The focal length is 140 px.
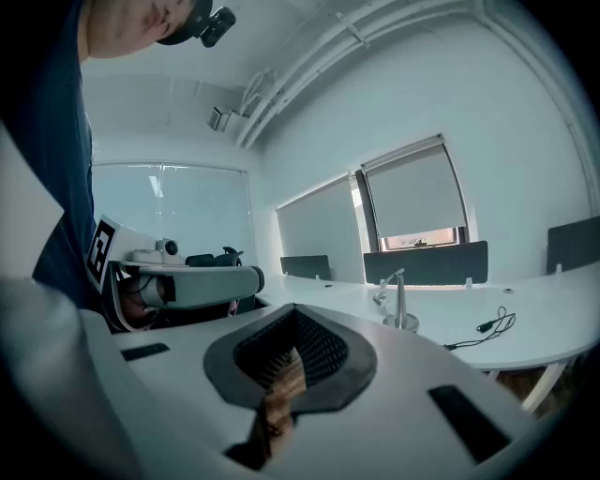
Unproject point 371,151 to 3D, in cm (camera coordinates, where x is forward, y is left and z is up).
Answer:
(96.5, -58.0, 68.3)

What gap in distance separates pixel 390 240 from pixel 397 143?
0.94 meters

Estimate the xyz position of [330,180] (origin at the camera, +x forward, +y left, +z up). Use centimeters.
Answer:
(137.8, -32.0, 57.6)

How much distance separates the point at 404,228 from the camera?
98.2cm

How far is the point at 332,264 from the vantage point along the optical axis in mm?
1452

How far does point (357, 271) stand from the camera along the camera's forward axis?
48.90 inches

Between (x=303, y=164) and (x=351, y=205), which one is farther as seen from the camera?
(x=303, y=164)

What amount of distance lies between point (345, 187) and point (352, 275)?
83.6 cm

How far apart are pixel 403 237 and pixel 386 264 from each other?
61.8 cm

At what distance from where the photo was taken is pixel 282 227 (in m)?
2.06

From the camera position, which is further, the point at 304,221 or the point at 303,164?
the point at 304,221

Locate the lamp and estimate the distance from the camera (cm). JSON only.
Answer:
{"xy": [400, 304], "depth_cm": 44.9}

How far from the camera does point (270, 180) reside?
6.511 feet

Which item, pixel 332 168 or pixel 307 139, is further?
pixel 307 139

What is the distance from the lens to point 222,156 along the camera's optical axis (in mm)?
1726

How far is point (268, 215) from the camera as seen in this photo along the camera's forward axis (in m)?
2.09

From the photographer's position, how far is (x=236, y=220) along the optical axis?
1.81 metres

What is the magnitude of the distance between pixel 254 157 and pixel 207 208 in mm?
1105
